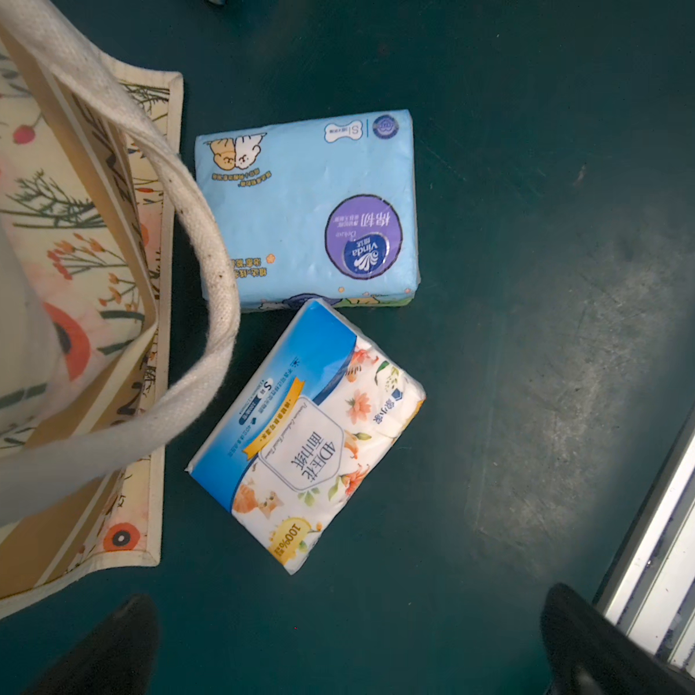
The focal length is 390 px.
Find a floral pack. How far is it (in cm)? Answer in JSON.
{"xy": [308, 434], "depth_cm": 21.9}
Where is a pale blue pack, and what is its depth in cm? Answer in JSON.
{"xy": [308, 204], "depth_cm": 23.4}
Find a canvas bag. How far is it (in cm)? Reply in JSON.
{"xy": [86, 313], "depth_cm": 14.4}
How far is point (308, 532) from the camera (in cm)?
22.5
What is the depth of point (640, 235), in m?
0.26
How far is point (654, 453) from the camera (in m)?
0.26
